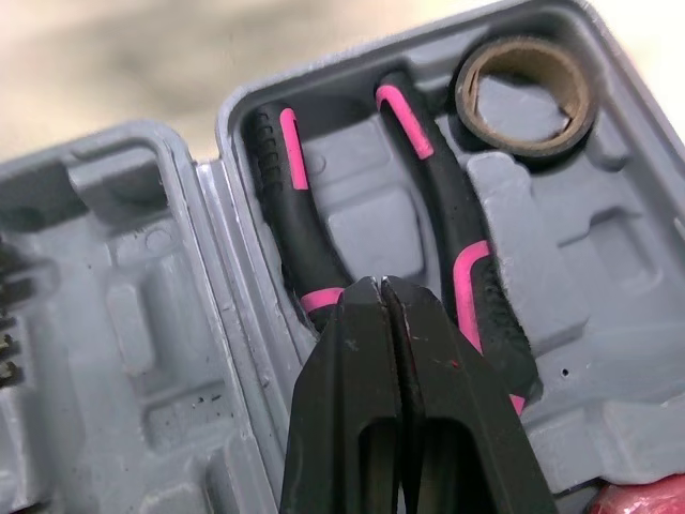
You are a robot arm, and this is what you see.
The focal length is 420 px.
Depth estimate for the pink-handled pliers at x=444, y=226, please. [centimeters]
11.0 centimetres.
Work out how far the tape roll at x=521, y=94 is from the camera's viewpoint. [centimeters]
About 11.8 centimetres.
i need the depth for pixel x=308, y=368
[centimeters]
Roughly 6.8 centimetres from the viewpoint.
How far away from the viewer does pixel x=625, y=149 sit in centimeters?
Estimated at 11.1 centimetres.
How far from the camera would you say pixel x=328, y=62 is in centimeters?
That's 11.7 centimetres.
If you measured straight from the tape roll at x=521, y=94 to pixel x=267, y=354 with a ruler, what would you get in centimeters?
Best guess: 9.9 centimetres.
What's the distance to pixel x=565, y=383 from the camera position in centimeters?
10.1 centimetres or so.
